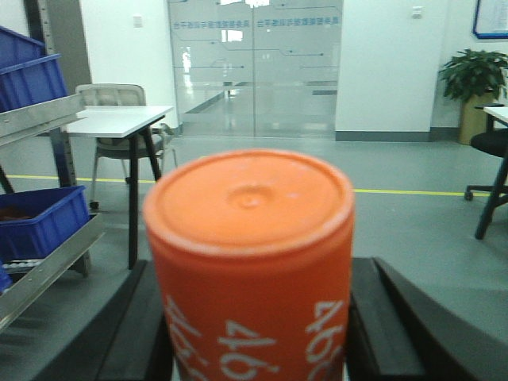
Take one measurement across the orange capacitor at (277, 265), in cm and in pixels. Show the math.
True size ~ 3.9 cm
Opposite edges: (155, 265), (351, 265)
Apparent size = 351 - 155 = 196 px
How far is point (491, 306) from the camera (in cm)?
165.2
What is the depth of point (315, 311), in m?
0.074
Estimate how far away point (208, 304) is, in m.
0.072
